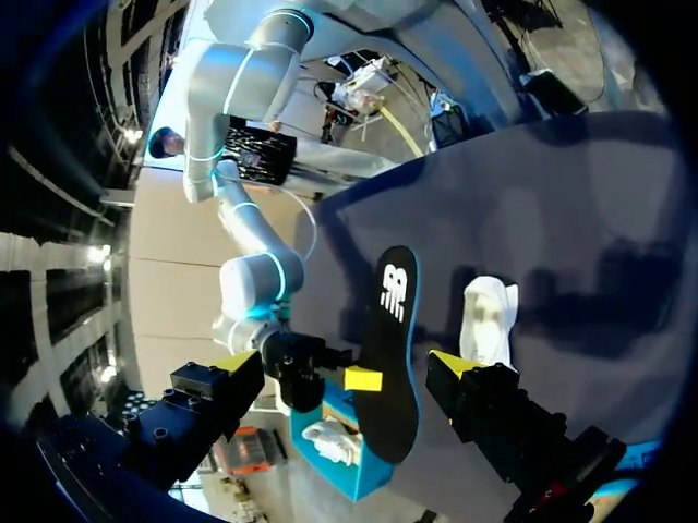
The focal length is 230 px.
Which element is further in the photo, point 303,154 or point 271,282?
point 303,154

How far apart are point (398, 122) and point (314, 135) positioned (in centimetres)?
116.7

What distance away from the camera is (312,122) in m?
2.335

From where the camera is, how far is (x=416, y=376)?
486 mm

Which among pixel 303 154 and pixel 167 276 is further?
pixel 167 276

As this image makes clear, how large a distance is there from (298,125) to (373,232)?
7.465 feet

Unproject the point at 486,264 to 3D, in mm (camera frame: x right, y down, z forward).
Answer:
(274, -5, 392)

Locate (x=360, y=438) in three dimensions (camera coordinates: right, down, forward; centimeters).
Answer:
(4.0, 51.3, 55.0)

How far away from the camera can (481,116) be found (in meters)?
0.628

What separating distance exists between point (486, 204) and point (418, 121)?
147.4 cm

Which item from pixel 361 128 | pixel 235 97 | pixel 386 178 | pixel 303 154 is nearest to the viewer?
pixel 235 97

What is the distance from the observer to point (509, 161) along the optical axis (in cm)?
34.9

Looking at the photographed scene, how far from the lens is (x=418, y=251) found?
1.731 feet

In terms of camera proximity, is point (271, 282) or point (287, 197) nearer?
point (271, 282)

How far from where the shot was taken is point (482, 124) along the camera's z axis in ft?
2.255

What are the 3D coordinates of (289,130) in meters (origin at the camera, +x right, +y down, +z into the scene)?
(-0.637, -1.521, 2.184)

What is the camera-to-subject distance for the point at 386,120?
173.8 cm

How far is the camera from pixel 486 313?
34.6cm

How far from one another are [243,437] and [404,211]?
366.6cm

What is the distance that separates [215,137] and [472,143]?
1.823ft

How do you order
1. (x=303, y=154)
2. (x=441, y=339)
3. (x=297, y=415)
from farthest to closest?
(x=303, y=154), (x=297, y=415), (x=441, y=339)

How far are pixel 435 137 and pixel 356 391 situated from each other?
1136 mm

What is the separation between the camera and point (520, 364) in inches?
12.05
